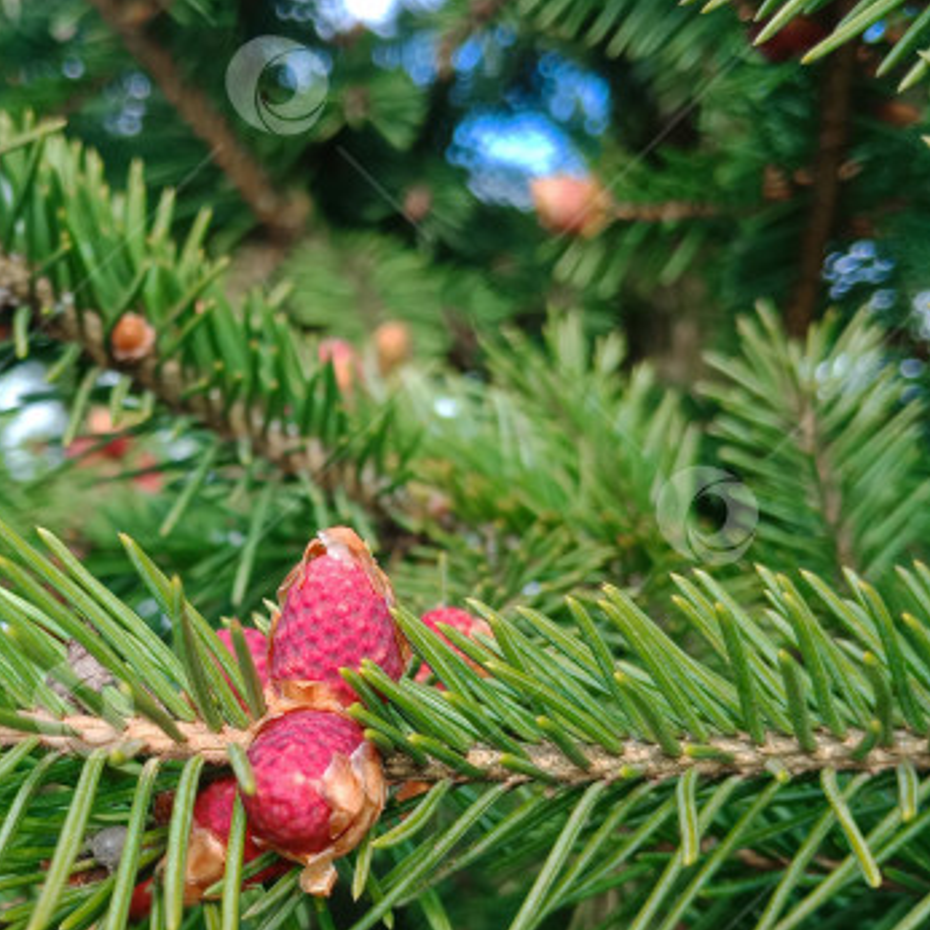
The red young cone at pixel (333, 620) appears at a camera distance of 0.179 meters.
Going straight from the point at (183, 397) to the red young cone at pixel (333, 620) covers 0.108 meters.
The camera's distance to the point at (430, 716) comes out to 0.176 meters.
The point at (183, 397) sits 0.282 meters from the camera.
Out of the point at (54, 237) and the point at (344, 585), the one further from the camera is the point at (54, 237).
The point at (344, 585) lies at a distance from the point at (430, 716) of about 0.015 meters.
